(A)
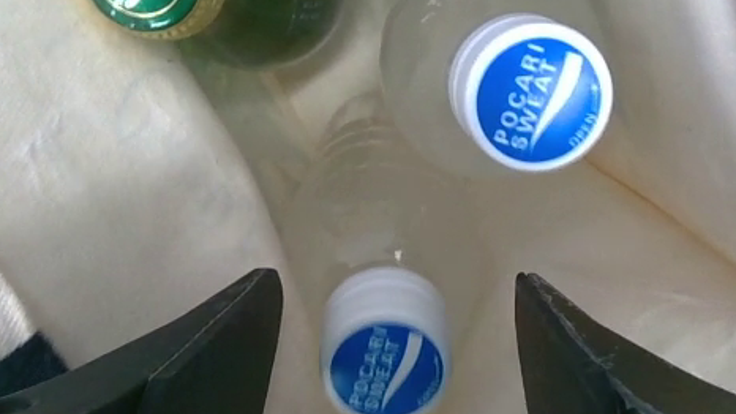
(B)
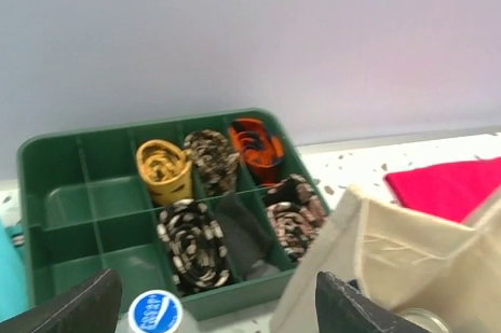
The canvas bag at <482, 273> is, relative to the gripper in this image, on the right.
